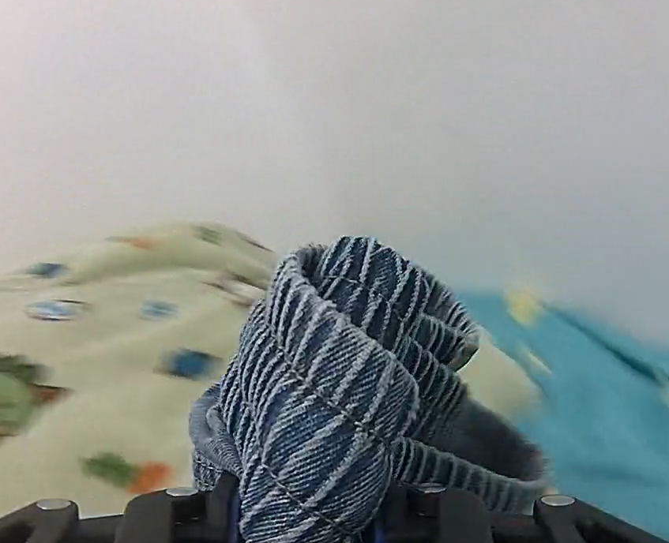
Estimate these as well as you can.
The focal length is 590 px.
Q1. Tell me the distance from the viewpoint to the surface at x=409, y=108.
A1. 0.737 m.

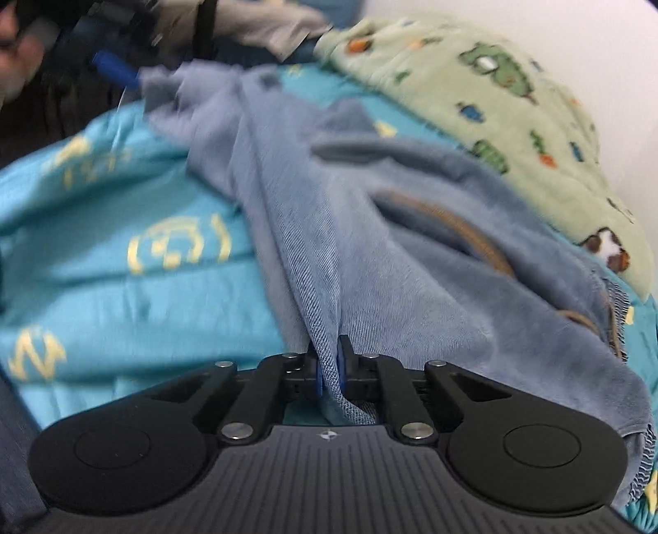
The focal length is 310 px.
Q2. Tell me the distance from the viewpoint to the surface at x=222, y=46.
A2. 0.790 m.

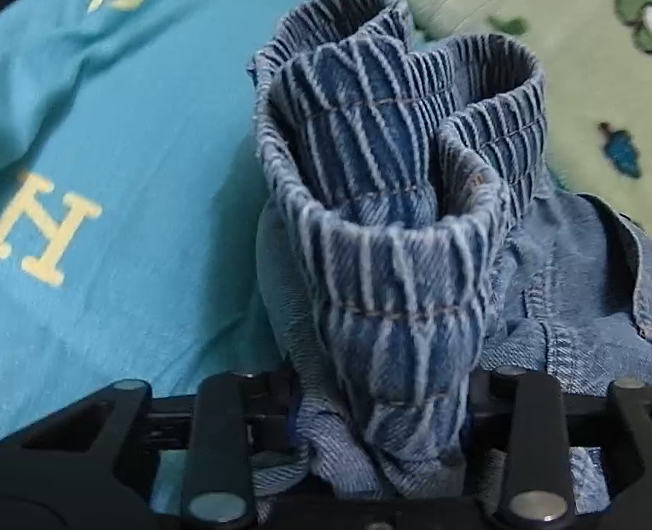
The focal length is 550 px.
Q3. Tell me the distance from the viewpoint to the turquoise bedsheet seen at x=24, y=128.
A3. 0.183 m.

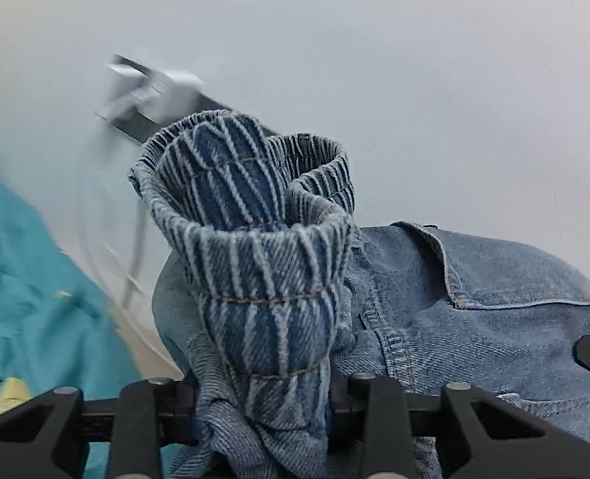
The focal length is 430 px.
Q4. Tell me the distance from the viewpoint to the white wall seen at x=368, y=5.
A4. 0.340 m.

